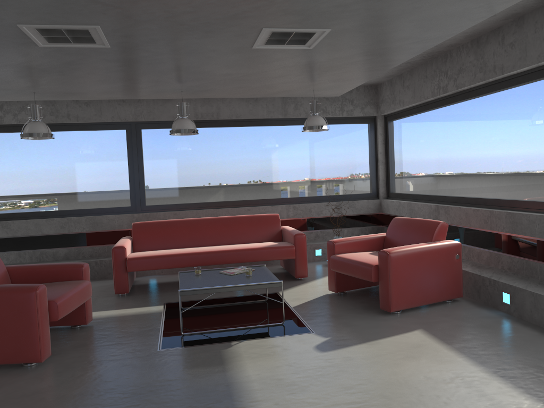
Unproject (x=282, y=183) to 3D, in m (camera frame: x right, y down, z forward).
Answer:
(0.19, -0.36, 8.26)

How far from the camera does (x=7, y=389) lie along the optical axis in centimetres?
347

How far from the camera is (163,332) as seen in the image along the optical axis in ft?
15.2

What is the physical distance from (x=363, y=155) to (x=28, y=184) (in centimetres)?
564

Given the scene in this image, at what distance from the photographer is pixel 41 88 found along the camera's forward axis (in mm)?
5601

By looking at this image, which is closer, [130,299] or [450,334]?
[450,334]

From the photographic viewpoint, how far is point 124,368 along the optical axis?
3.75m

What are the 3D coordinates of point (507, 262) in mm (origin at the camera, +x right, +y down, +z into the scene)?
(2622, 647, 5243)

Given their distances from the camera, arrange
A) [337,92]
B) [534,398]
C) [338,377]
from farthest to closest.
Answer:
[337,92] > [338,377] > [534,398]

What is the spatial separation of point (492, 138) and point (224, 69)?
3279 millimetres

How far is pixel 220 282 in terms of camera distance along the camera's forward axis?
4765mm

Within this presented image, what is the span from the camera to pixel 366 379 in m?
3.36

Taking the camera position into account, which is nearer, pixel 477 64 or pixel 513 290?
pixel 513 290

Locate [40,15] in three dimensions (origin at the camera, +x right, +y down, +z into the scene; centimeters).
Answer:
(-157, -128, 320)

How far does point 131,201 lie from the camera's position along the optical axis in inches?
304

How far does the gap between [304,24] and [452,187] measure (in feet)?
12.6

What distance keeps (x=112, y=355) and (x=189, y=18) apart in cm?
283

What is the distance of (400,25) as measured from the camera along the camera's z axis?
3806 mm

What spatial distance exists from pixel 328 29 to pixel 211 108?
427 cm

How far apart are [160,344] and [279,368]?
133cm

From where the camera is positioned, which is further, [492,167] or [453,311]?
[492,167]

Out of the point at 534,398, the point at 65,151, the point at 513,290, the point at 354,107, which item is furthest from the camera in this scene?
the point at 354,107

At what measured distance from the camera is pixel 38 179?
750 centimetres
